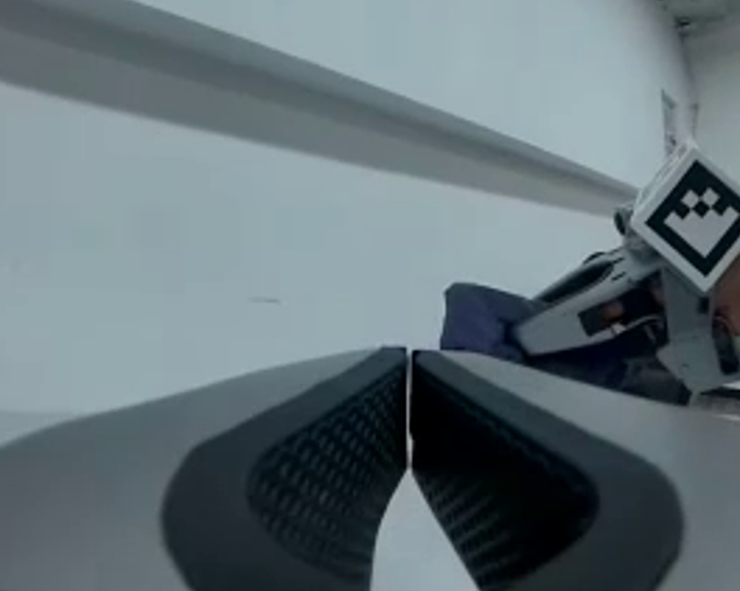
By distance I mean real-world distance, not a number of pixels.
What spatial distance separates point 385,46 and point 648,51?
2128 millimetres

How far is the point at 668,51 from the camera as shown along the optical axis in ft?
7.074

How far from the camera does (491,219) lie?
137.3 cm

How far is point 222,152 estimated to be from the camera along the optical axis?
817 millimetres

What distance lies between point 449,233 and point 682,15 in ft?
9.573

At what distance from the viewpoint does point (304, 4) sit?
2.278 ft

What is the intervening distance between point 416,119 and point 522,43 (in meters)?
0.516

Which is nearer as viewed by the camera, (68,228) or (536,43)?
(68,228)

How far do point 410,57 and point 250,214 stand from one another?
0.521 metres

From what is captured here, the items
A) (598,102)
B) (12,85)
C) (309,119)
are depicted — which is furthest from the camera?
(598,102)

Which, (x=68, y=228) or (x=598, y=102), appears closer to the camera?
(x=68, y=228)

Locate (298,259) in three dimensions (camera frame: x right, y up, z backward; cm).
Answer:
(-16.3, 8.0, -97.5)

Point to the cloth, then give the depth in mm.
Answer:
(494, 315), 323 mm

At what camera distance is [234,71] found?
0.783 m

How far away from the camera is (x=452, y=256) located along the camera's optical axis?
4.214 feet

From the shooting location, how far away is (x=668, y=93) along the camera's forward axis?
85.03 inches

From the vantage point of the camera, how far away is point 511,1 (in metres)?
1.084

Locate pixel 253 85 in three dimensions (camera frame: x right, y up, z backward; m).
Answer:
(-0.261, 0.437, -0.819)
